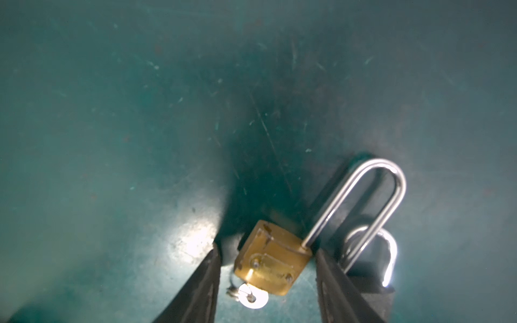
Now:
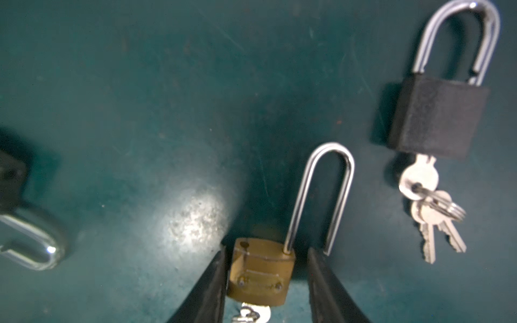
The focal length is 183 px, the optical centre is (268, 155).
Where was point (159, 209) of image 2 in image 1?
out of view
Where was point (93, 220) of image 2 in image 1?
out of view
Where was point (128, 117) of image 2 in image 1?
[121, 311]
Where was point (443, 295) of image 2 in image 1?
out of view
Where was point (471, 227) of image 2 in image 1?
out of view
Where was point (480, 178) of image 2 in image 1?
out of view
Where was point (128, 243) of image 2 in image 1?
out of view
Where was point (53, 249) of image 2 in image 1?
out of view
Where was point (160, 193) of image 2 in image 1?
out of view
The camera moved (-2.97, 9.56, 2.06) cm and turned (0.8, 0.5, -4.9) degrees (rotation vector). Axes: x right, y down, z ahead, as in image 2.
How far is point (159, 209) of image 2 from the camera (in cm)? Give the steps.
In image 1: out of view, so can't triangulate
Depth ~ 9.2 cm
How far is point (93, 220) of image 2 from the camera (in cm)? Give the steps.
In image 1: out of view, so can't triangulate
Depth ~ 9.3 cm
